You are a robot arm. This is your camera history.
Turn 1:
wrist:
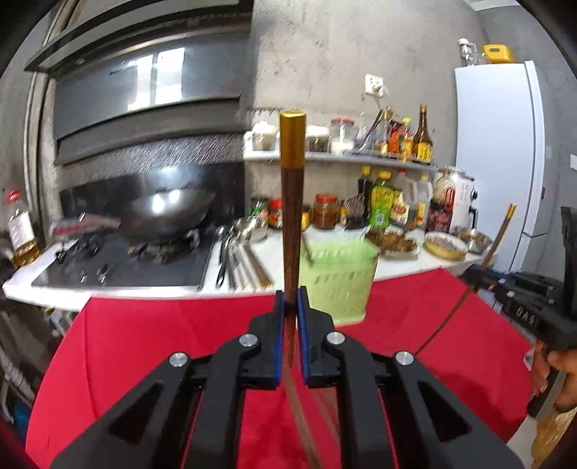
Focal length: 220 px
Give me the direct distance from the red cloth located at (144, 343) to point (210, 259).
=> 33 cm
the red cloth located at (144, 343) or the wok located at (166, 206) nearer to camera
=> the red cloth
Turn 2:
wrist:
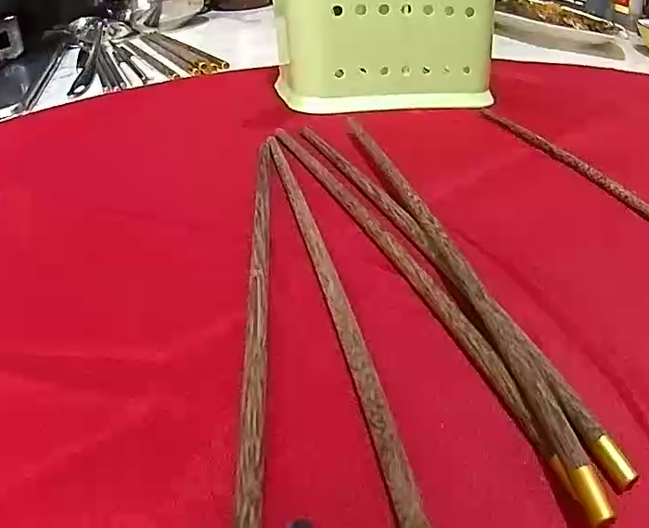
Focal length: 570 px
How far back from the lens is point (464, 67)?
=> 36 cm
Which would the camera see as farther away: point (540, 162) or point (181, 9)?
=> point (181, 9)
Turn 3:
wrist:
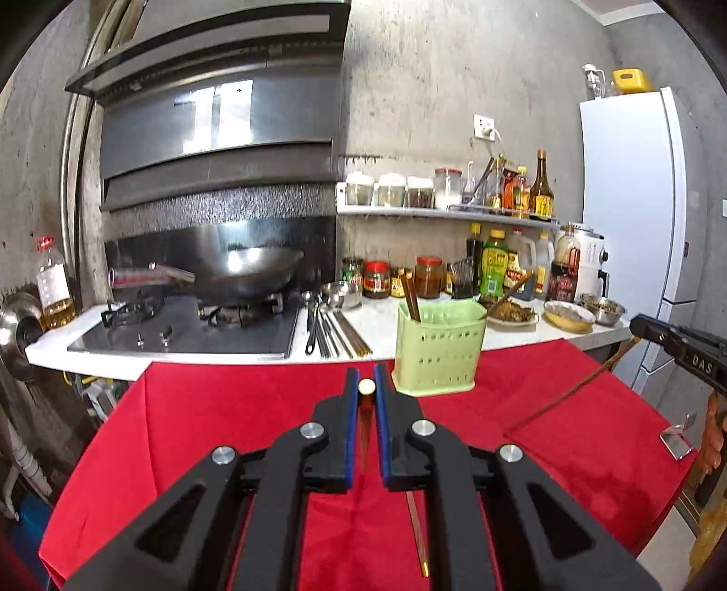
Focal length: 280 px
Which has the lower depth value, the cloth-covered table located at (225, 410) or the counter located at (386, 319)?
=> the cloth-covered table
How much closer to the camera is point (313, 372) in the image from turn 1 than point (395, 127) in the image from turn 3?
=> 74 cm
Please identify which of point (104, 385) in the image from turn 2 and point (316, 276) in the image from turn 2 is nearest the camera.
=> point (104, 385) in the image from turn 2
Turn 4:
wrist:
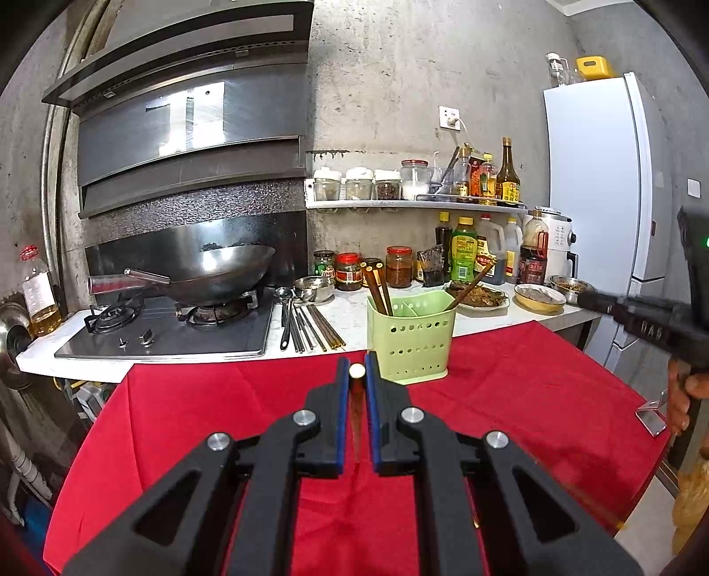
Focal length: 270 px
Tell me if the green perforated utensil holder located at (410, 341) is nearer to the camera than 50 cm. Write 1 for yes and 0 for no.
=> 1
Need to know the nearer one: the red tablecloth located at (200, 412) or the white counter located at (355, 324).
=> the red tablecloth
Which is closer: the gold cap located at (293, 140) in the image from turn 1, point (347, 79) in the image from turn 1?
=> the gold cap located at (293, 140) in the image from turn 1
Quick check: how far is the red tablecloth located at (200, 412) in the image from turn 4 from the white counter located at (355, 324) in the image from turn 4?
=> 41 cm
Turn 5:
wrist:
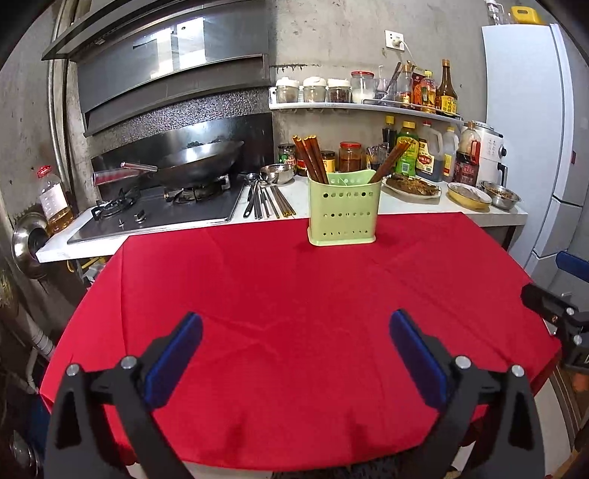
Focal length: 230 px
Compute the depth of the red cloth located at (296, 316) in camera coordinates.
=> 32 cm
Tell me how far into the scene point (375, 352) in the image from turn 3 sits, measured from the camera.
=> 58 cm
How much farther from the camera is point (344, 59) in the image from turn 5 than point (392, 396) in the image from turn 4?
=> 60 cm
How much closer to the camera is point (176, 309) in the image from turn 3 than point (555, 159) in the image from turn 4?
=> 13 cm
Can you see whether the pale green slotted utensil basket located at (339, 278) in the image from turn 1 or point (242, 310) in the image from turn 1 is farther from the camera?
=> point (242, 310) in the image from turn 1
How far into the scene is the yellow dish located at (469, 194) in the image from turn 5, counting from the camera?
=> 62 cm
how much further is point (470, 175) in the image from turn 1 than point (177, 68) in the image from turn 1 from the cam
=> 29 cm
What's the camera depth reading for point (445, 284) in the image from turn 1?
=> 49 cm
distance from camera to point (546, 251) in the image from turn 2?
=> 23 cm
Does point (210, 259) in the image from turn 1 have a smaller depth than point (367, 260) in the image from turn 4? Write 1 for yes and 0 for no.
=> 1
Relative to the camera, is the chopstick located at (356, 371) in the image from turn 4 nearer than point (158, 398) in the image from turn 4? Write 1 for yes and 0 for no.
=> 1
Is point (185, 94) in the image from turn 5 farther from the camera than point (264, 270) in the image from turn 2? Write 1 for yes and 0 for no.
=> 1
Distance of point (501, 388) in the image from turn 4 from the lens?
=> 40 cm
